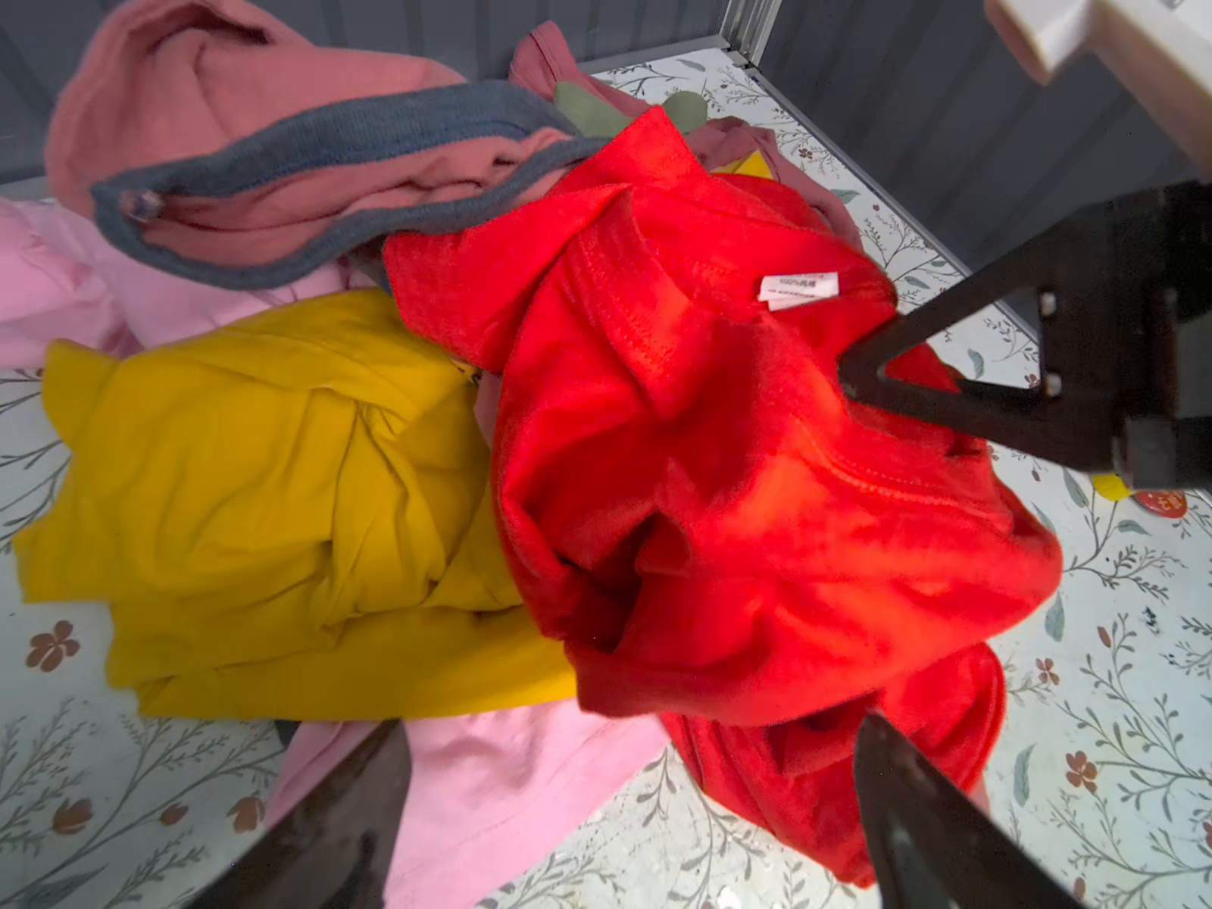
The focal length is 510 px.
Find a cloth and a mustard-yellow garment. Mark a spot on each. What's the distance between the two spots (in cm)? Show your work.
Cloth: at (763, 544), depth ~ 12.1 cm
Mustard-yellow garment: at (269, 516), depth ~ 18.9 cm
Gap in the image plane ~ 16.6 cm
Depth gap = 18.9 - 12.1 = 6.8 cm
Straight-line distance = sqrt(gap in the image plane**2 + depth gap**2) = sqrt(16.6**2 + 6.8**2) = 17.9 cm
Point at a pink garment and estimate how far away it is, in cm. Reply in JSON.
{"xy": [516, 771], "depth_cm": 20.8}
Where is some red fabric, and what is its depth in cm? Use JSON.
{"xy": [541, 64], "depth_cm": 39.3}
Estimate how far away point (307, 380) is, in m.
0.18
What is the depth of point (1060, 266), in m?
0.14
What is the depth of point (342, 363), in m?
0.19
